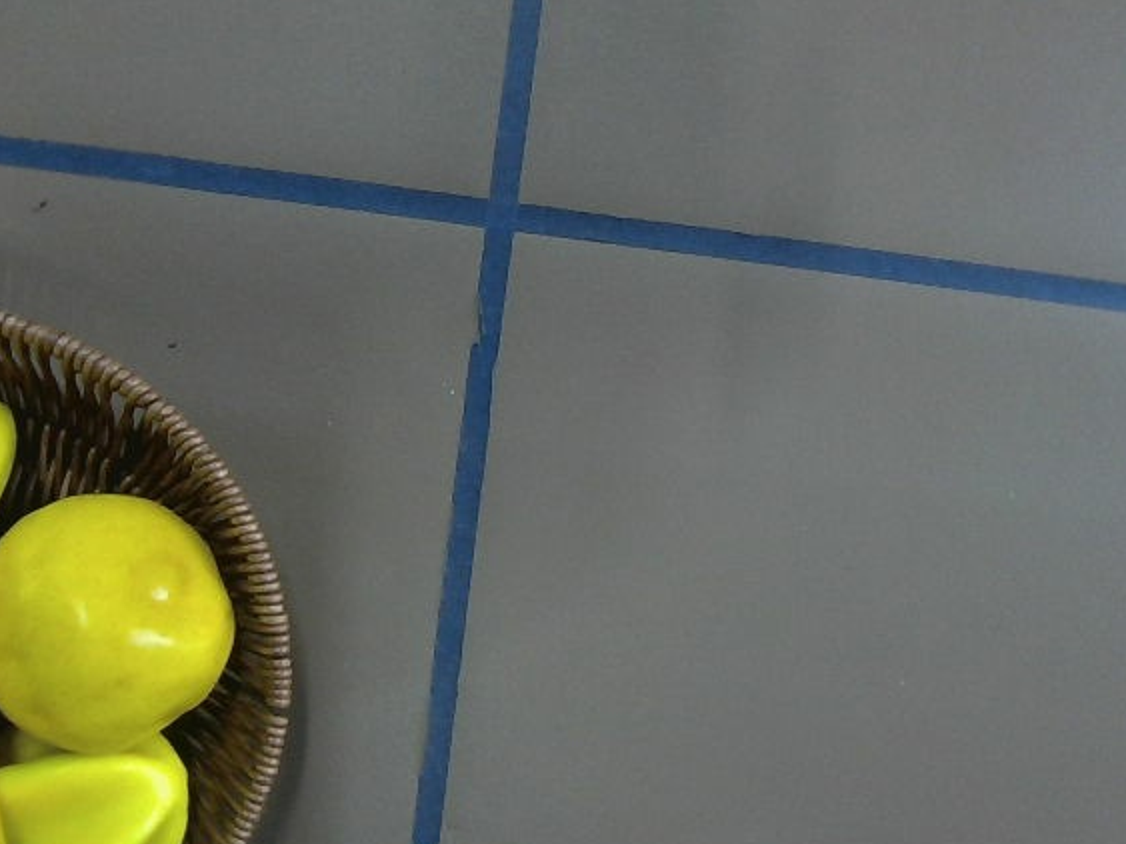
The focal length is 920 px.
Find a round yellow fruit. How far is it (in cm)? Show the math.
Location: (103, 619)
Opposite edges: (42, 508), (153, 730)
Apparent span = √((153 − 42)² + (730 − 508)²) = 248 px
True span ≈ 7.3 cm
Distance from the camera = focal length × true span ÷ apparent span = 920 × 7.3 ÷ 248 = 27.1 cm
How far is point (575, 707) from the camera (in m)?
0.344
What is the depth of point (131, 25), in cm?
31.6
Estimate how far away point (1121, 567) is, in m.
0.351
